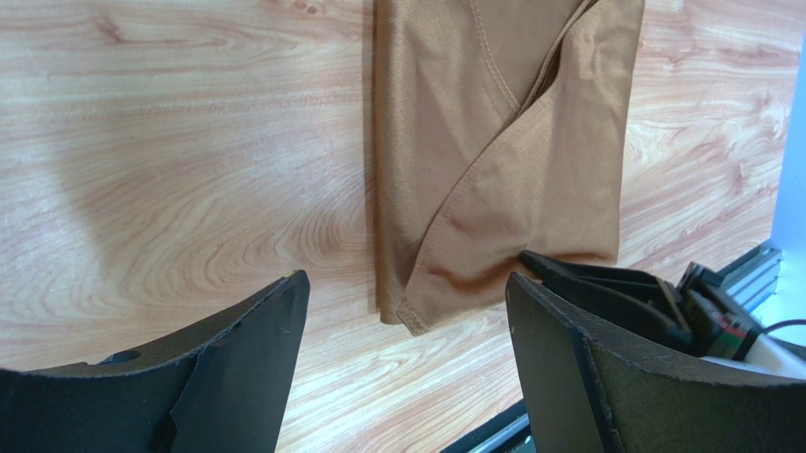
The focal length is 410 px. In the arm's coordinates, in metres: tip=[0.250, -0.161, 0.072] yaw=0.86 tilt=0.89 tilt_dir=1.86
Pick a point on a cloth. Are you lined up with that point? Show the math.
Cloth: at (505, 73)
Spot straight below the gripper: (332, 250)
Offset right in the picture ~ 0.112 m
Offset up in the picture ~ 0.098 m
Picture right, in the arm's axes = (cos(yaw), sin(yaw)) = (cos(0.86), sin(0.86)) = (0.652, 0.758)
Picture up, in the arm's axes = (-sin(yaw), cos(yaw)) = (-0.758, 0.652)
Move = offset right * picture right + offset up * picture up = 0.112 * (0.652, 0.758) + 0.098 * (-0.758, 0.652) = (-0.001, 0.149) m
Goal = tip + move = (0.250, -0.161) + (-0.001, 0.149) = (0.249, -0.012) m
Distance to move = sqrt((-0.001)**2 + 0.149**2) = 0.149 m
Lined up (within 0.02 m)? 0.149 >= 0.02, so no
